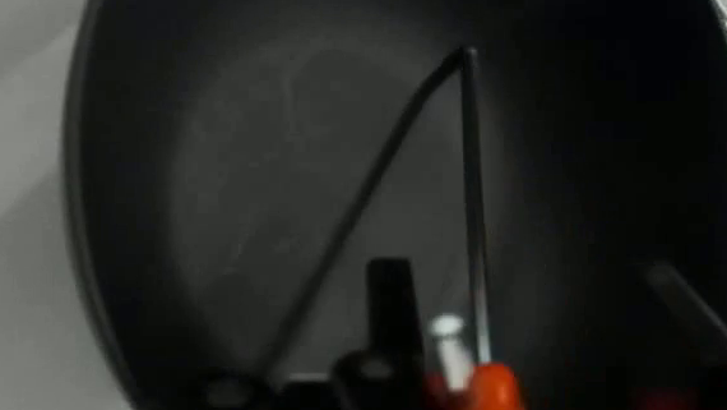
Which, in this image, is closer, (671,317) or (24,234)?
(671,317)

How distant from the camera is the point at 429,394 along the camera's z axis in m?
0.120

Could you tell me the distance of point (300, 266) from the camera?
220 millimetres

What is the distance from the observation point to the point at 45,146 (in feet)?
0.676

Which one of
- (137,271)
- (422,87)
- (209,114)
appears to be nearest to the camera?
(137,271)

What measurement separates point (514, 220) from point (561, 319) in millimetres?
29

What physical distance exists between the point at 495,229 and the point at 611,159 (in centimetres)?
3.4

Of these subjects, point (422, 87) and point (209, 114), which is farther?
point (422, 87)

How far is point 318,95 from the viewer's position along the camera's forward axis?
228 millimetres

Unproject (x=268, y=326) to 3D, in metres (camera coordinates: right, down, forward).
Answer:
(-0.022, 0.028, 0.213)

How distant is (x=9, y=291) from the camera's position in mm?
196

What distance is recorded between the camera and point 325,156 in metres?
0.228

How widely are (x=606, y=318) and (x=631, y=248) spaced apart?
18 millimetres

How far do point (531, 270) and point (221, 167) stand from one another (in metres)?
0.082

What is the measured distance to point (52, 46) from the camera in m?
0.212

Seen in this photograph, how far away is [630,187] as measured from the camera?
22.6 centimetres

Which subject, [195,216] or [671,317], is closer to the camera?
[671,317]

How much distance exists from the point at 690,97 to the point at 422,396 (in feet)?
0.405

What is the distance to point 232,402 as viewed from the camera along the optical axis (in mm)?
114

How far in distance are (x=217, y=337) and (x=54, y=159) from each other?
0.053 metres

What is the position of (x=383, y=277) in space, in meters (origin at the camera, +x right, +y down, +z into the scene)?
(0.003, 0.013, 0.163)

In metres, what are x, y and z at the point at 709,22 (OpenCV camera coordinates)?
(0.073, -0.038, 0.203)

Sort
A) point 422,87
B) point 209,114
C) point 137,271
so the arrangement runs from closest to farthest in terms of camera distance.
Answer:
point 137,271, point 209,114, point 422,87
